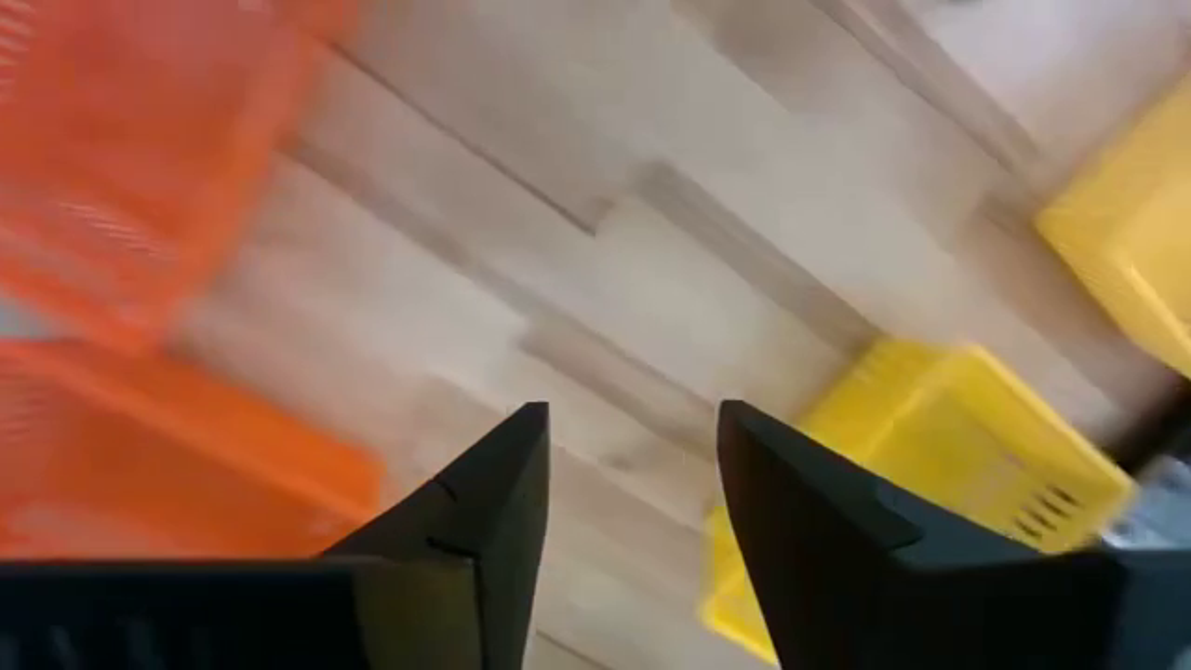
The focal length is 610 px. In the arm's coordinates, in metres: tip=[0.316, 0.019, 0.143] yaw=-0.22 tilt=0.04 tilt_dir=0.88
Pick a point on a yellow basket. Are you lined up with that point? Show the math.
Yellow basket: at (933, 415)
Going straight down, the gripper lands at: (610, 260)
Gap right in the image ~ 0.157 m
Gap up in the image ~ -0.076 m
Image right, in the arm's axes = (cos(yaw), sin(yaw)) = (cos(-0.22), sin(-0.22)) = (0.976, -0.218)
Image up, in the arm's axes = (-sin(yaw), cos(yaw)) = (0.218, 0.976)
Move = gap right * image right + gap up * image up = 0.157 * (0.976, -0.218) + (-0.076) * (0.218, 0.976) = (0.137, -0.108) m
Goal = tip + move = (0.316, 0.019) + (0.137, -0.108) = (0.453, -0.089) m
Distance to move = sqrt(0.137**2 + (-0.108)**2) = 0.174 m
Lined up (within 0.02 m)? 0.174 >= 0.02, so no
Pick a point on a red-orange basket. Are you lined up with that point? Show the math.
Red-orange basket: at (155, 86)
Going straight down, the gripper lands at: (610, 260)
Gap right in the image ~ -0.171 m
Gap up in the image ~ 0.067 m
Image right, in the arm's axes = (cos(yaw), sin(yaw)) = (cos(-0.22), sin(-0.22)) = (0.976, -0.218)
Image up, in the arm's axes = (-sin(yaw), cos(yaw)) = (0.218, 0.976)
Move = gap right * image right + gap up * image up = -0.171 * (0.976, -0.218) + 0.067 * (0.218, 0.976) = (-0.152, 0.103) m
Goal = tip + move = (0.316, 0.019) + (-0.152, 0.103) = (0.164, 0.122) m
Distance to move = sqrt((-0.152)**2 + 0.103**2) = 0.184 m
Lined up (within 0.02 m)? 0.184 >= 0.02, so no
